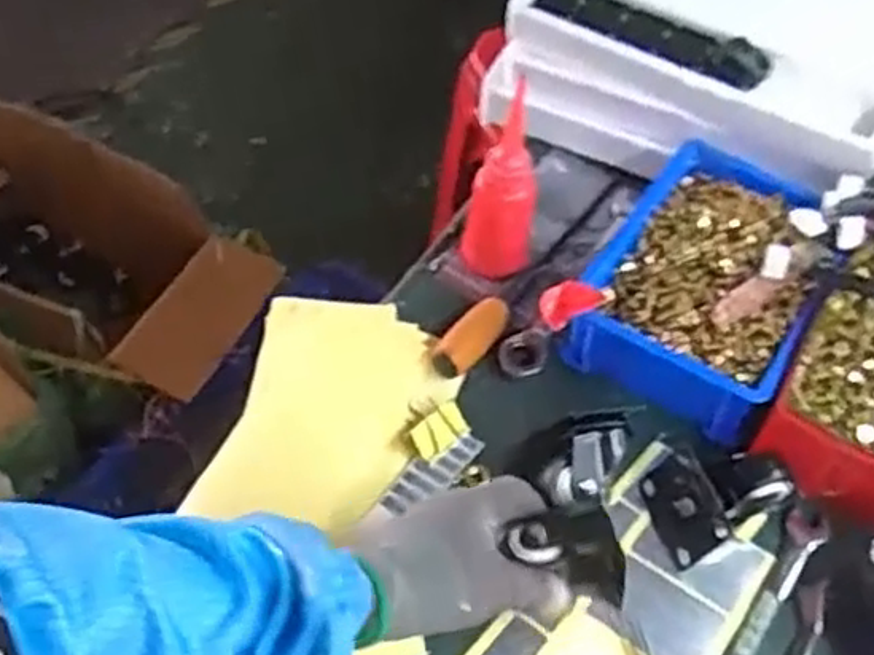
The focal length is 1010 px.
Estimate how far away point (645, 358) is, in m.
0.693
